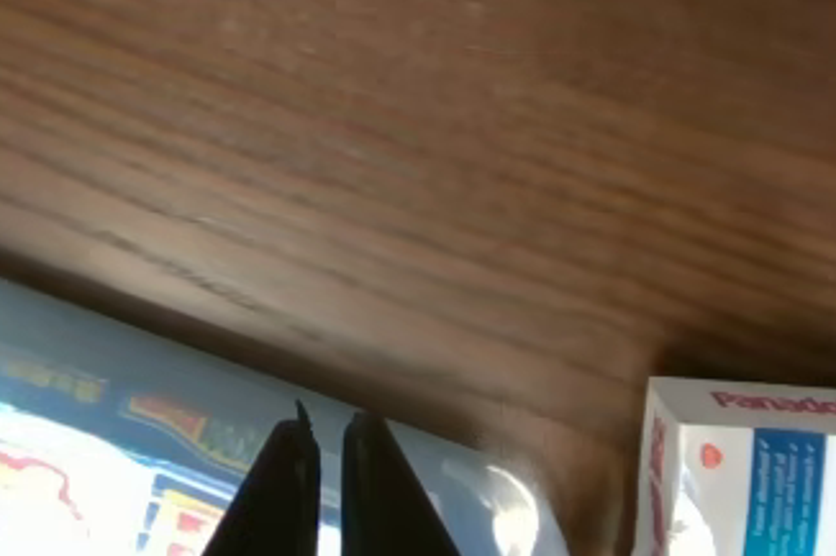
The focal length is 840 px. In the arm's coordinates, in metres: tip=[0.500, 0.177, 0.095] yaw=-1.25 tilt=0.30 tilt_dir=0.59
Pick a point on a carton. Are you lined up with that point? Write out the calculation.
Carton: pixel (783, 467)
Where the gripper would land: (365, 263)
Offset right in the picture ≈ 0.087 m
Offset up in the picture ≈ -0.033 m
Picture right, in the arm's axes = (cos(yaw), sin(yaw)) = (cos(-1.25), sin(-1.25)) = (0.315, -0.949)
Picture up, in the arm's axes = (-sin(yaw), cos(yaw)) = (0.949, 0.315)
Move = offset right × picture right + offset up × picture up = 0.087 × (0.315, -0.949) + (-0.033) × (0.949, 0.315) = (-0.004, -0.093) m
Target = tip + move = (0.500, 0.177) + (-0.004, -0.093) = (0.496, 0.084) m
Length of the move = √((-0.004)² + (-0.093)²) = 0.093 m
Lined up (within 0.02 m)? 0.093 ≥ 0.02, so no
